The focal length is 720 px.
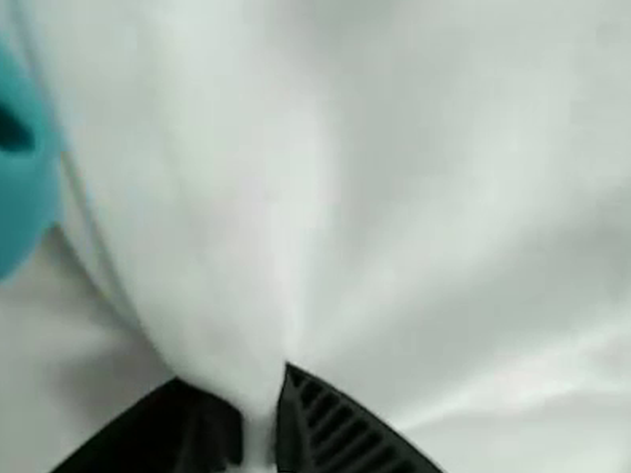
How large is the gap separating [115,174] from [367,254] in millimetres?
45

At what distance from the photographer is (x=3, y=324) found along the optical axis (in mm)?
124

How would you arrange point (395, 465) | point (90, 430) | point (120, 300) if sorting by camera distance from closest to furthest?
point (395, 465)
point (120, 300)
point (90, 430)

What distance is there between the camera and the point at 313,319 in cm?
13.2

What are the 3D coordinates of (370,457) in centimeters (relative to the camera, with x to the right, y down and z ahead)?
(0.8, 3.2, 10.2)

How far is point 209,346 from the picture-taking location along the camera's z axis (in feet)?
0.413

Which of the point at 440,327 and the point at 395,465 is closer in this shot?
the point at 395,465

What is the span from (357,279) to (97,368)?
0.051m

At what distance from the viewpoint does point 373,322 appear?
0.440 feet

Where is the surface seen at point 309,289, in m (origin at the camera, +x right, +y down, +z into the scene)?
(-0.001, 0.009, 0.129)

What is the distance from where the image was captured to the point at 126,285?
11.9 centimetres

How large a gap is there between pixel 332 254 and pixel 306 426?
0.032 meters

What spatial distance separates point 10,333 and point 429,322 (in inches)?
3.00

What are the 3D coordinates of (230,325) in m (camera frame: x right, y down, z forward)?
(-0.015, 0.016, 0.125)

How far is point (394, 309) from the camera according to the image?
13.3cm

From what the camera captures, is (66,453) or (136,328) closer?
(136,328)

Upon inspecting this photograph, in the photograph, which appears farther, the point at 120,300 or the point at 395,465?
the point at 120,300

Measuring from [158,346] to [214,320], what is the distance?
0.011 meters

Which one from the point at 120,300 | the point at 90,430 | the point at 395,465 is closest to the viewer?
the point at 395,465

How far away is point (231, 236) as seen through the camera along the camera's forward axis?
4.68 inches

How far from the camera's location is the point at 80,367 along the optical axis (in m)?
0.132

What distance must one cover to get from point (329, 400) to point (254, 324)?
2.0 centimetres

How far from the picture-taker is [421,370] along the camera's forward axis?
138 mm
